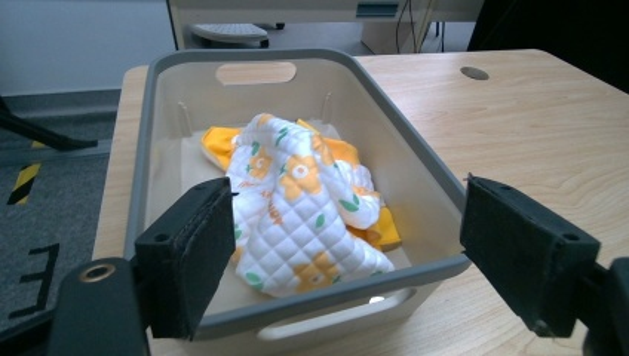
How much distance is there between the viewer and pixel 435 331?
8.95 inches

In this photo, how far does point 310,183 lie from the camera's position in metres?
0.190

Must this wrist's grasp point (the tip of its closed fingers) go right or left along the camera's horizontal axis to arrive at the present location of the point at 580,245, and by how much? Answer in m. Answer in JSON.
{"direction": "right", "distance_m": 0.043}

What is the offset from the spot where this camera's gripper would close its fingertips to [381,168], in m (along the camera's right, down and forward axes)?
(0.050, -0.016, 0.174)

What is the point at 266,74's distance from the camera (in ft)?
1.401

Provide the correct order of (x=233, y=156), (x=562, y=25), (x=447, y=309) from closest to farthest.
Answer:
(x=447, y=309) → (x=233, y=156) → (x=562, y=25)

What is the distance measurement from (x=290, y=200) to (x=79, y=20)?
1394 mm

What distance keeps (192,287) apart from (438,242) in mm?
192

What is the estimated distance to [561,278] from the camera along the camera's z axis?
0.066 meters

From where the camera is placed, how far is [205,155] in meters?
0.309

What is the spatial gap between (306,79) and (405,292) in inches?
9.95

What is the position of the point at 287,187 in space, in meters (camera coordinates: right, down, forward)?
(-0.016, 0.006, 0.190)

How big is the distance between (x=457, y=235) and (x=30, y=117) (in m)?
1.643

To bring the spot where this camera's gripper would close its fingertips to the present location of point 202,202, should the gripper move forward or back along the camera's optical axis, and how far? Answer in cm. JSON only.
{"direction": "back", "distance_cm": 3.3}

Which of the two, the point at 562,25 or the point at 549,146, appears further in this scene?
the point at 562,25

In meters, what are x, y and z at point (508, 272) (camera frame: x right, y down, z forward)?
(0.048, 0.023, 0.079)

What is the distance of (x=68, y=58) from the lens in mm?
1214

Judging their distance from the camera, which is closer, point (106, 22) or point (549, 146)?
point (549, 146)

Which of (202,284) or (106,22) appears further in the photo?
(106,22)

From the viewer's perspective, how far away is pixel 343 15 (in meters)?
1.390

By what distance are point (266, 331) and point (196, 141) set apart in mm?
235

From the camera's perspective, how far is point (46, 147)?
44.94 inches

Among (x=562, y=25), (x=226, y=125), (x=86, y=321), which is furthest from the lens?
(x=562, y=25)

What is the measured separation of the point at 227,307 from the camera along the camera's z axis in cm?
22.1

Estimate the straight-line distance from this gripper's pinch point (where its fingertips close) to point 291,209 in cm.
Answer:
7.7

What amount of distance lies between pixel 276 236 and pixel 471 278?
6.88 inches

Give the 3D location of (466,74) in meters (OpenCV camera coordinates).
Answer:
(0.259, -0.177, 0.547)
